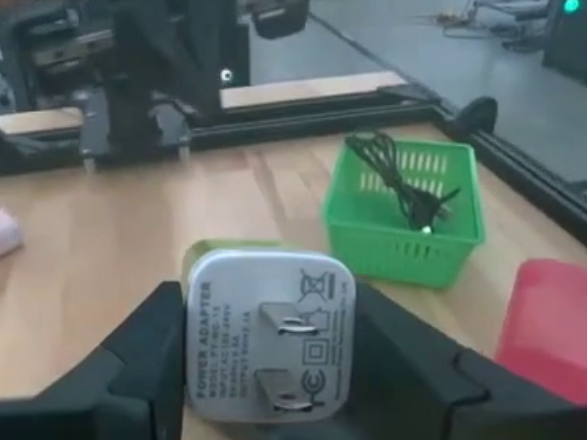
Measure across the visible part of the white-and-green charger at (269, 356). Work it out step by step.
Real span ≈ 3.2 cm
Edges: (269, 247), (269, 423)
Span in pixels = 423 - 247 = 176 px
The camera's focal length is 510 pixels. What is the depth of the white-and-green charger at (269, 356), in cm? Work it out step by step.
Depth = focal length × real span / span in pixels = 510 × 3.2 / 176 = 9.3 cm
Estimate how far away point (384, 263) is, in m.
0.389
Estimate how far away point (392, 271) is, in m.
0.392
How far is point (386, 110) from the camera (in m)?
0.628
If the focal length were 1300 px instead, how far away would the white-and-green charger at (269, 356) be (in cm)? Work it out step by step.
Depth = focal length × real span / span in pixels = 1300 × 3.2 / 176 = 23.6 cm
